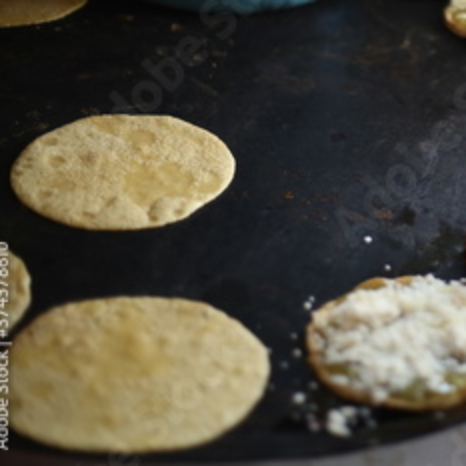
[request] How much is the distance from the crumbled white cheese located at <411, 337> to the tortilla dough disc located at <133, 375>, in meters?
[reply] The distance is about 0.160 meters.
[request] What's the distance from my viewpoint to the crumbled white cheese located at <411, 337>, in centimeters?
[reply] It's about 99.6 centimeters away.
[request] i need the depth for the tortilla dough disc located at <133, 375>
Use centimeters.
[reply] 96.0 centimeters from the camera.
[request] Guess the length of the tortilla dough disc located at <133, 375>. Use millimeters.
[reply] 145 millimeters or so.
